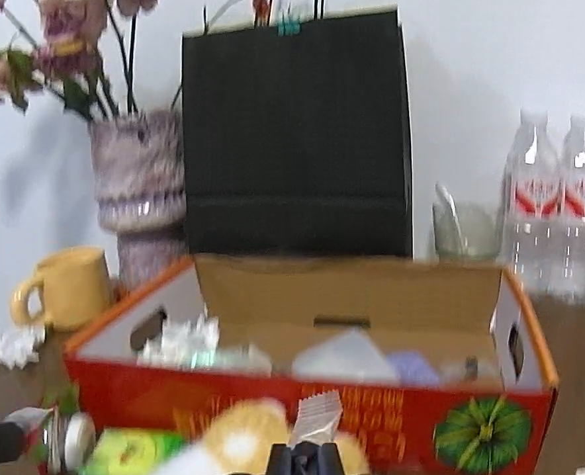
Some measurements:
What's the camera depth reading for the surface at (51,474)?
28.6 centimetres.
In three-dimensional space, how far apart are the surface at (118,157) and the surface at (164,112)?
7.8 centimetres.
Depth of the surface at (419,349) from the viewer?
43.7 centimetres.
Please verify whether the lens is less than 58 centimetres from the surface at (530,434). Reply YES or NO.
YES.
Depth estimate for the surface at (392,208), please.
49.5 centimetres.
